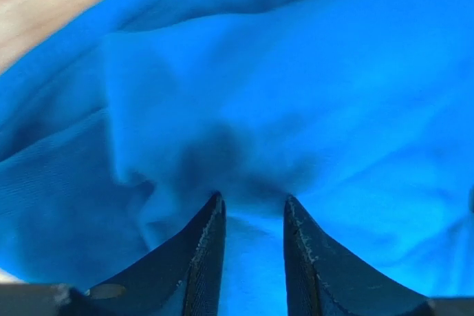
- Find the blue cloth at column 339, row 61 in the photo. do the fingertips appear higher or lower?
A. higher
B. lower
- B.
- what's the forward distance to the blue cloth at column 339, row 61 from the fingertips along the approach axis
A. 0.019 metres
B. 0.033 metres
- B.
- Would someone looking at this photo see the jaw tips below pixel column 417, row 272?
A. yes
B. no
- B.
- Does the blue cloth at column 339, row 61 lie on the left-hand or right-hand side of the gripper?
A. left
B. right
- B.
